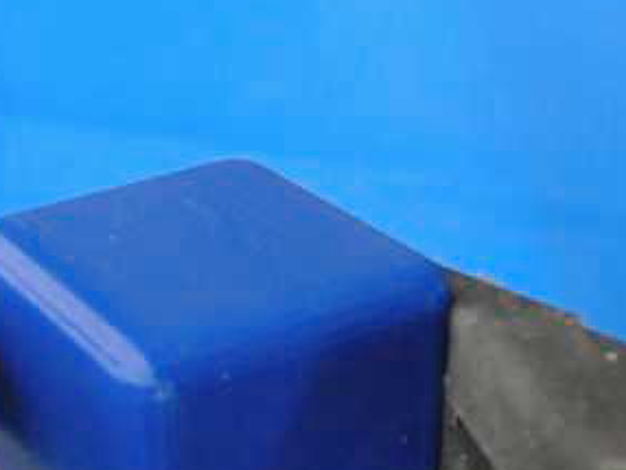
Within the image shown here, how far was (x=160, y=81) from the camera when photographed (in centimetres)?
56.6

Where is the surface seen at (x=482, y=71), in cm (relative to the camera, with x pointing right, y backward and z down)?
(7.0, -59.9, -6.8)

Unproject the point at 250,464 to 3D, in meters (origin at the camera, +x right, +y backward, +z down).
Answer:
(-0.006, -0.129, 0.021)

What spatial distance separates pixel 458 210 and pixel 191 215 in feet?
1.356

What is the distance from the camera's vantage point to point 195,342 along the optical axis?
0.124 metres

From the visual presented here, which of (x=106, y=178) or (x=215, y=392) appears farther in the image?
(x=106, y=178)

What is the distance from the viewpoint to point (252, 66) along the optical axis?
580 mm

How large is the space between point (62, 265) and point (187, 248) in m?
0.012

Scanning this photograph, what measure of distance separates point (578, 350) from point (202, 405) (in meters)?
0.032

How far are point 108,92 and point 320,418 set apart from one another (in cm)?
43.9

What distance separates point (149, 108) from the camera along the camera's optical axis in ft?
1.828

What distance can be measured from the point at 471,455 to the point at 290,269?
24 mm

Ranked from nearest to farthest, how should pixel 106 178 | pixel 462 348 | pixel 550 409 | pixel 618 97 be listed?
pixel 550 409 → pixel 462 348 → pixel 106 178 → pixel 618 97

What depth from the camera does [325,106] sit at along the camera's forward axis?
57.4cm

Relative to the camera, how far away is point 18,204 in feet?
1.699

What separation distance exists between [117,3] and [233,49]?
5.3cm

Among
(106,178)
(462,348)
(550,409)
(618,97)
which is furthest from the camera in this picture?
(618,97)

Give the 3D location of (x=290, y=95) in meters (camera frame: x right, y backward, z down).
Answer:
(-0.009, -0.574, -0.056)

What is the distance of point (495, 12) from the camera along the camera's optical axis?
2.036 feet

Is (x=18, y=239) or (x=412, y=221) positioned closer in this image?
(x=18, y=239)

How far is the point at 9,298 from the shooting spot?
13.8 centimetres

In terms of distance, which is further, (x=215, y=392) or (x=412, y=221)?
(x=412, y=221)

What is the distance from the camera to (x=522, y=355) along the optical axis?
118 millimetres
